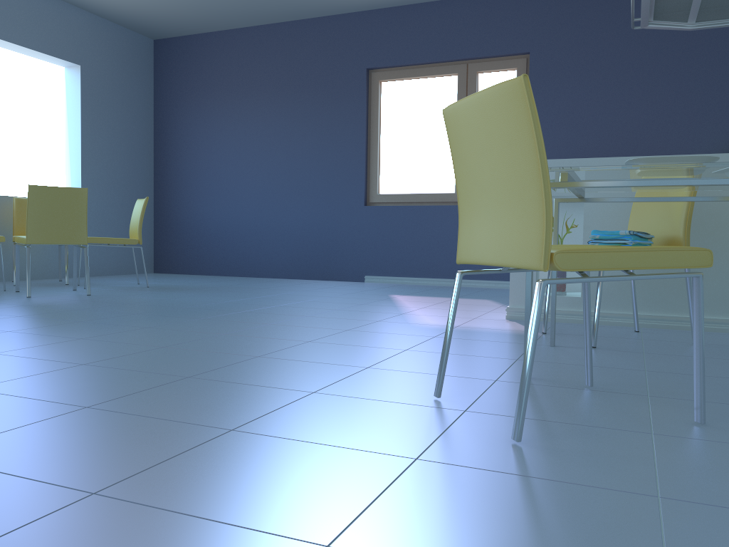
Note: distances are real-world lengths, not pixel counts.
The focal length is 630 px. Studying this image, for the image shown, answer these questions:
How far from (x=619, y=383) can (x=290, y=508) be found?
3.86 ft

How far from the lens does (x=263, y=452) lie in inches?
44.7

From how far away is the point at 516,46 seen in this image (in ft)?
17.3

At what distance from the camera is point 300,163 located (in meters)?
6.12

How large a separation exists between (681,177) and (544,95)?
3663 mm

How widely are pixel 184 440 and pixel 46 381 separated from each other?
683mm

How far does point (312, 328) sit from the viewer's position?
2744 millimetres

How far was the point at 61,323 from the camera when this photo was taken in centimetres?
279

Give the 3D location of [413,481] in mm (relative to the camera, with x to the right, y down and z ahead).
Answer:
(78, 332, 1011)

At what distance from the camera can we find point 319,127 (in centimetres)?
603

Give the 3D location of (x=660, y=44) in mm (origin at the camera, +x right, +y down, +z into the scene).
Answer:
(2278, -1763, 4863)

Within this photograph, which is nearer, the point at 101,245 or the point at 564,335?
the point at 564,335

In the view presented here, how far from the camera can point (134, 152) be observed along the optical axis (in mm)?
6556

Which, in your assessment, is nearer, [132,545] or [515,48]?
[132,545]

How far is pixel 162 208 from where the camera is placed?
22.3 ft

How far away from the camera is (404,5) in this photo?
5.65 metres

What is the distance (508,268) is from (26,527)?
44.6 inches

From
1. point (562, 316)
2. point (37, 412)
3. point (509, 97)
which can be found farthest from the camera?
point (562, 316)

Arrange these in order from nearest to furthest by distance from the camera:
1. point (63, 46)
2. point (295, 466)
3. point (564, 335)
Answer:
point (295, 466)
point (564, 335)
point (63, 46)

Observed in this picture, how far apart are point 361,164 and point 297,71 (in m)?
1.14

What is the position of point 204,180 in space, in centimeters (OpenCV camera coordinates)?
(-166, -97, 657)

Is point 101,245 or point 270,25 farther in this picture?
point 270,25

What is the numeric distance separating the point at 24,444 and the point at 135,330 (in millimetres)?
1494
